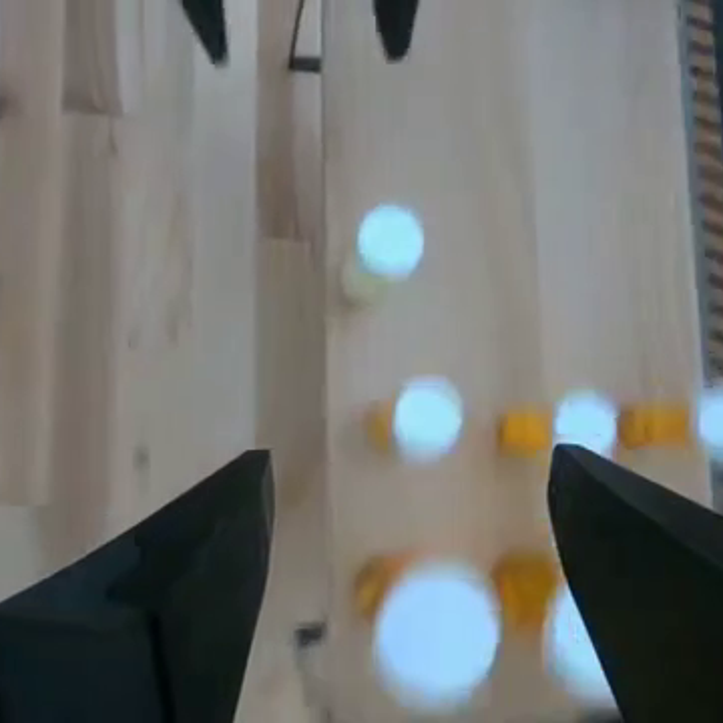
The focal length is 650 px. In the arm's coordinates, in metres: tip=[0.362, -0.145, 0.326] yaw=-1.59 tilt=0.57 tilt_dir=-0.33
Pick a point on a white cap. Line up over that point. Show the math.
White cap: pixel (438, 613)
Going straight down, the gripper lands at: (269, 478)
Error right in the picture ≈ 0.047 m
Error up in the picture ≈ -0.048 m
Picture right, in the arm's axes = (cos(yaw), sin(yaw)) = (cos(-1.59), sin(-1.59)) = (-0.019, -1.000)
Picture up, in the arm's axes = (-sin(yaw), cos(yaw)) = (1.000, -0.019)
Move = error right × picture right + error up × picture up = 0.047 × (-0.019, -1.000) + (-0.048) × (1.000, -0.019) = (-0.049, -0.046) m
Goal = tip + move = (0.362, -0.145) + (-0.049, -0.046) = (0.313, -0.191) m
Distance to move = √((-0.049)² + (-0.046)²) = 0.067 m
Lined up before the move (within 0.02 m)? 0.067 ≥ 0.02, so no
